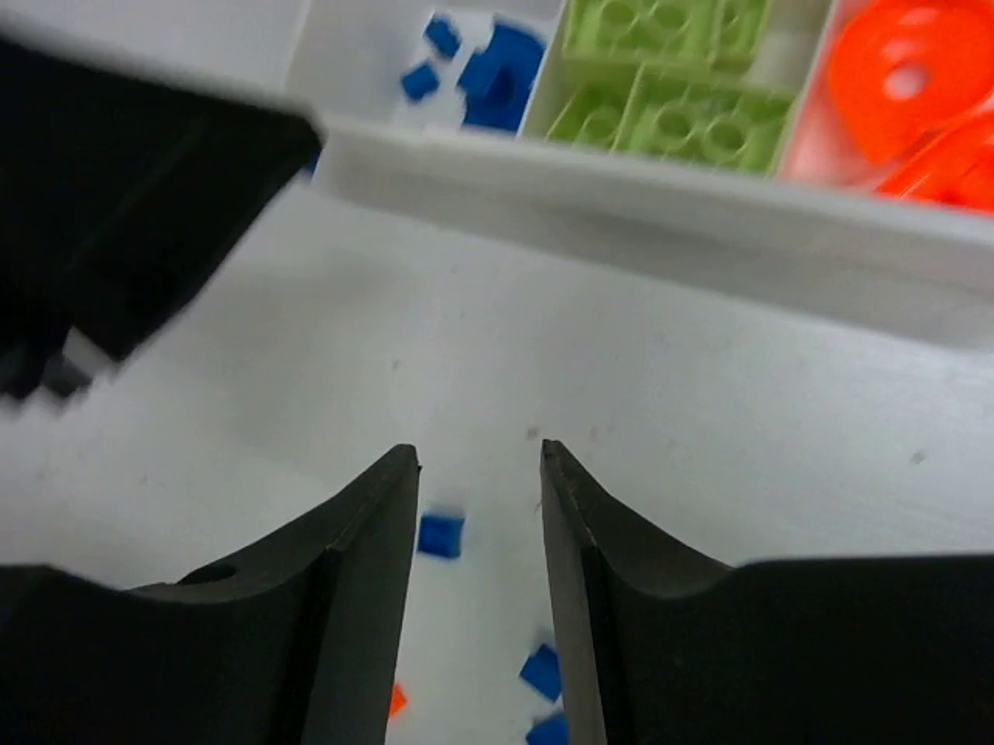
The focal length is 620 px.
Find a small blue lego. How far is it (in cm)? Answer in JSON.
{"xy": [539, 671], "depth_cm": 21.8}
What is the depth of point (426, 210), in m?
0.273
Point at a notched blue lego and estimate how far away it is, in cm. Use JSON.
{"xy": [420, 84], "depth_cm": 27.2}
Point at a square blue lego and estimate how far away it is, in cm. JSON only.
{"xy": [440, 536], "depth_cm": 24.6}
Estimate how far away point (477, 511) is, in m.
0.248
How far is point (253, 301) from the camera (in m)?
0.307
